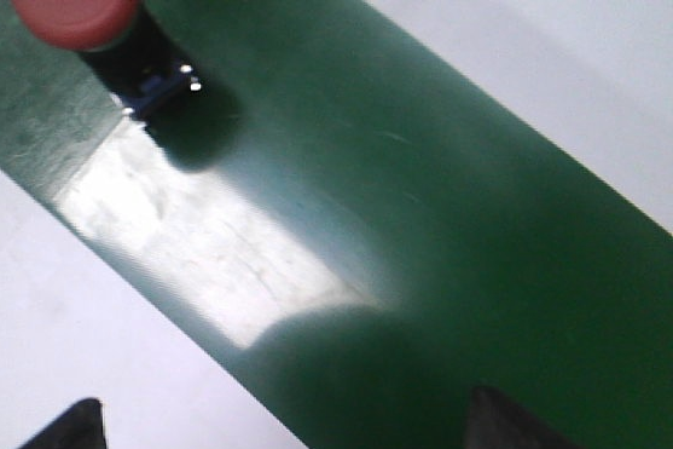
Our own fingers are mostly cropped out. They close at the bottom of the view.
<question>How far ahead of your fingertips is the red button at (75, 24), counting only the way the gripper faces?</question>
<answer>The red button at (75, 24): 77 mm.</answer>
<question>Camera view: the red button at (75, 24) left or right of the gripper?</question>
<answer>left</answer>
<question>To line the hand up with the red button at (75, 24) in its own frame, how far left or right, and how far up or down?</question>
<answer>You'd move 59 mm left and 77 mm up.</answer>
